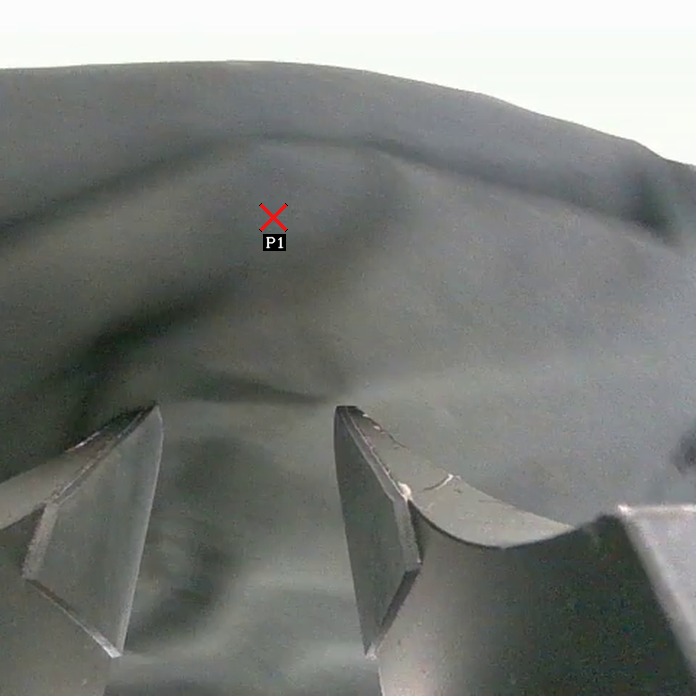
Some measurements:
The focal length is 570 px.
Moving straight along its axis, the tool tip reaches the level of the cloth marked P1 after 0.034m.
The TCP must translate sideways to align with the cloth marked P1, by 0.005m to the right.
